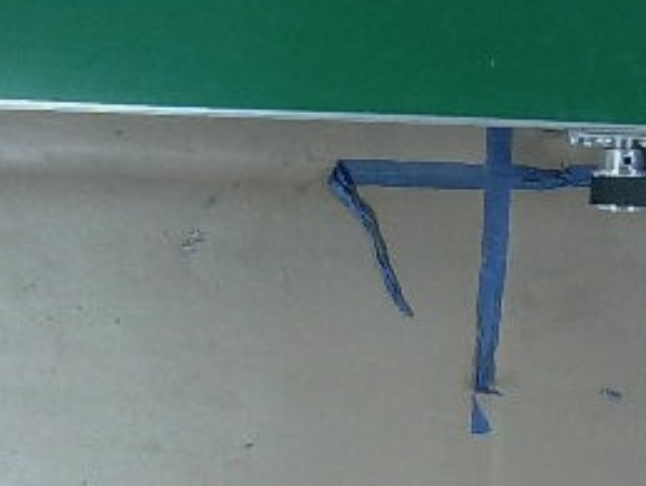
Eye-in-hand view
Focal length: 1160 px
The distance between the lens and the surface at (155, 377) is 46.1 centimetres.
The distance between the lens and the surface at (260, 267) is 45.7 centimetres.
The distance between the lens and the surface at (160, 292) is 45.9 centimetres.
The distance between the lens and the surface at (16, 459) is 46.5 centimetres.
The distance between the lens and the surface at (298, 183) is 45.4 centimetres.
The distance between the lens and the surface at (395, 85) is 38.1 centimetres.
